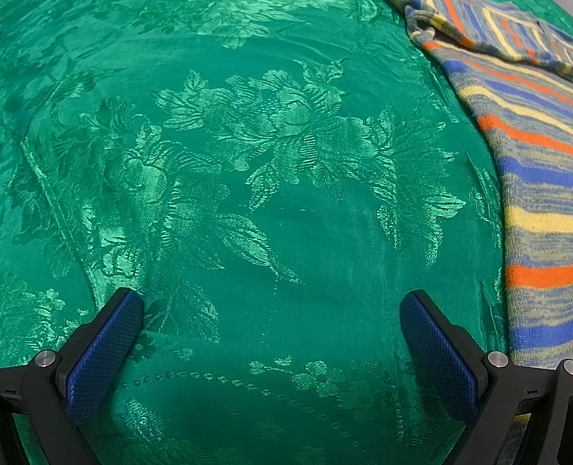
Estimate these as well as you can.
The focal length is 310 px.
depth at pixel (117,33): 193 mm
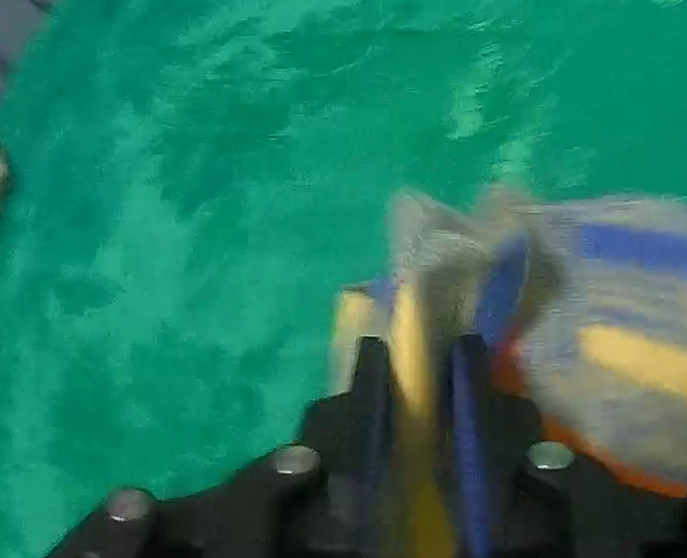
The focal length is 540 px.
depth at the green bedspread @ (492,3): 211 mm
